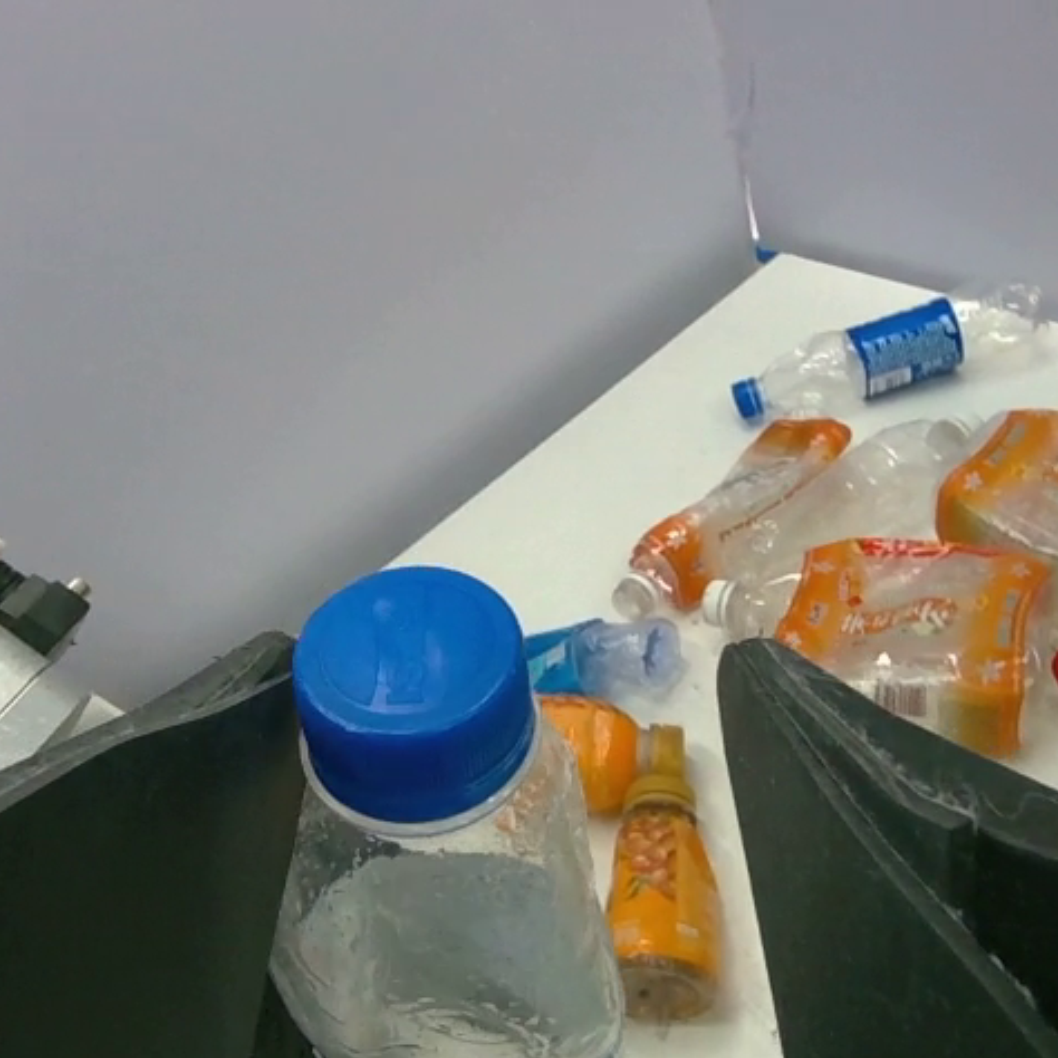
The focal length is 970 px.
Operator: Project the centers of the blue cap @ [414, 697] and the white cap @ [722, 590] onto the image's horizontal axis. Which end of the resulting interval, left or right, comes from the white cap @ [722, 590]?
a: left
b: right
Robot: b: right
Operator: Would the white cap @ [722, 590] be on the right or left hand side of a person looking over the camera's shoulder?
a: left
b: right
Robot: b: right
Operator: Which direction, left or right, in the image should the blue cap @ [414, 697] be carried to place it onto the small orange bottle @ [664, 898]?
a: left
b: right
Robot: b: right
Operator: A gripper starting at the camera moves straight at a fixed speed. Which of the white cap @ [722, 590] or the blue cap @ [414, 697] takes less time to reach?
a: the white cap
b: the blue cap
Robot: b: the blue cap
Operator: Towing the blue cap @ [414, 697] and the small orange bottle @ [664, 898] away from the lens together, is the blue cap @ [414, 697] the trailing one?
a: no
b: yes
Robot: b: yes
